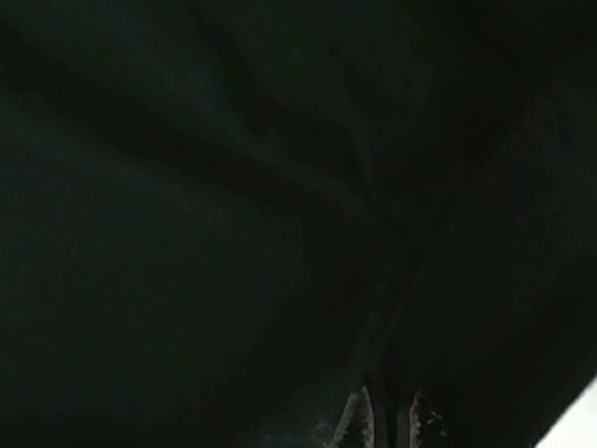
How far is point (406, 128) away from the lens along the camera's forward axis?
21.3cm

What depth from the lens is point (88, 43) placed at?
24.7 centimetres

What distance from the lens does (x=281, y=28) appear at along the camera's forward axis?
217 mm

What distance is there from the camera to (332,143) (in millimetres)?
225

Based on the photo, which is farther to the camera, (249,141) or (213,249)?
(213,249)

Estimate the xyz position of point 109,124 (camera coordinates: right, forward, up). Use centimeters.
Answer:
(-5.5, 25.6, 2.9)

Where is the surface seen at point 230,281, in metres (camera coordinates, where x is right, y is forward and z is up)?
(-0.021, 0.263, -0.018)

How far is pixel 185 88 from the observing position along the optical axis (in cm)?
23.8

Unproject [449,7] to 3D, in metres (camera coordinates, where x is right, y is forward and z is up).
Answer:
(0.036, 0.196, 0.050)

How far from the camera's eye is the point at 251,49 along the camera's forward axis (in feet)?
0.736

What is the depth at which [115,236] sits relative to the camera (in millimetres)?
275

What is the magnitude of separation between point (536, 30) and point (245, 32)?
0.076 m

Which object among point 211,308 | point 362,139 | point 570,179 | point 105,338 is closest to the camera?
point 570,179

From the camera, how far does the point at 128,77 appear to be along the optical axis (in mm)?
246

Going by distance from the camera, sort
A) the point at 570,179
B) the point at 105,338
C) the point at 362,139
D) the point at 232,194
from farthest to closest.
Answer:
1. the point at 105,338
2. the point at 232,194
3. the point at 362,139
4. the point at 570,179

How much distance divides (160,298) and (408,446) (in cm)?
17.9

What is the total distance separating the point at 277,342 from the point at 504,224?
0.312 feet

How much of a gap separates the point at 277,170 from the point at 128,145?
0.048 meters

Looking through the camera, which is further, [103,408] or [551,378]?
[103,408]

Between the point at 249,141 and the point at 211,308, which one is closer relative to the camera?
the point at 249,141

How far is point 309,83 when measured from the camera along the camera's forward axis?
221mm

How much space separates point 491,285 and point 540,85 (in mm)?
49
